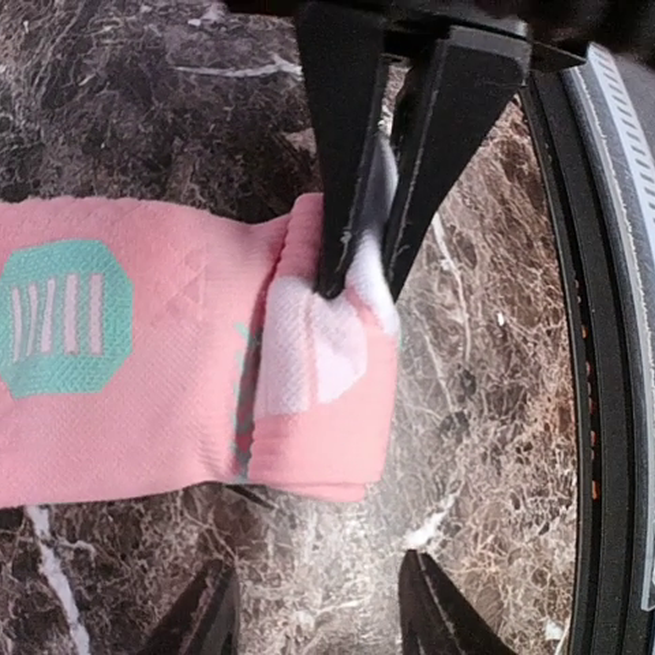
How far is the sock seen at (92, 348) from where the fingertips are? 3.3 in.
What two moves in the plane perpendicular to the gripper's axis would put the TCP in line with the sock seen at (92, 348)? Left by 2.5 in, up by 1.3 in.
